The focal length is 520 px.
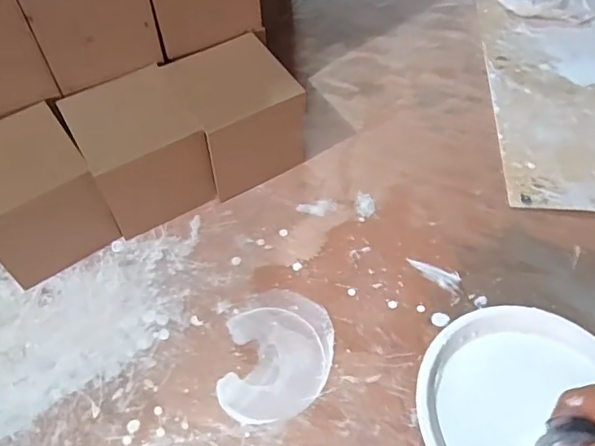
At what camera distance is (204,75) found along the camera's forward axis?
1.737 ft

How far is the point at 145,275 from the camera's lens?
524 millimetres

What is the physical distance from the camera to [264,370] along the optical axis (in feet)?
1.541

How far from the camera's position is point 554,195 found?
57.4cm

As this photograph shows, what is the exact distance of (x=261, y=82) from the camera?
20.58 inches

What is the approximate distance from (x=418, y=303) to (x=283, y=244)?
0.148 metres

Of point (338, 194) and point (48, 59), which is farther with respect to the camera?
point (338, 194)

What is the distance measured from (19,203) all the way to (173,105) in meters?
0.167

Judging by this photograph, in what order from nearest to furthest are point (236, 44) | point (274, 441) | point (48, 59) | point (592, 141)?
point (274, 441) < point (48, 59) < point (236, 44) < point (592, 141)

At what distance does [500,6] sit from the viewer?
74.4 centimetres

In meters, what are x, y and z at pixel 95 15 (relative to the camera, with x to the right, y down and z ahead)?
(-0.187, -0.192, 0.473)

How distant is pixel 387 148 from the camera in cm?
61.3

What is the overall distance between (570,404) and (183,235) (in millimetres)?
377

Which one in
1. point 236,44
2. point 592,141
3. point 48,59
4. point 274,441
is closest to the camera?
point 274,441

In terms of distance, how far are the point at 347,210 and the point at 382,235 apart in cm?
4.8

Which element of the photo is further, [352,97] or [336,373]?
[352,97]

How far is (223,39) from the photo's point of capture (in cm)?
55.5

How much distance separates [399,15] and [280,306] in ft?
1.584

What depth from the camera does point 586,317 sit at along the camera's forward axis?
0.502 metres

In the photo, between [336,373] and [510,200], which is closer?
[336,373]

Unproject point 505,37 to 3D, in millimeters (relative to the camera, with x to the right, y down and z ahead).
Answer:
(283, -254, 717)

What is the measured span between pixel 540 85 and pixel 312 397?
0.486 metres

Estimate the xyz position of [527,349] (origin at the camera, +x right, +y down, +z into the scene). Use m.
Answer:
(0.193, 0.106, 0.443)
